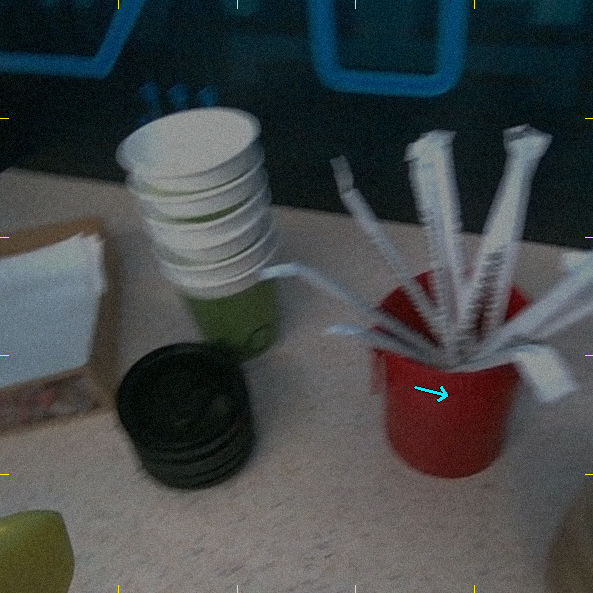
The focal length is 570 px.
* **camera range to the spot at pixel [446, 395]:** 33 centimetres
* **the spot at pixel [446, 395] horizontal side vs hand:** right
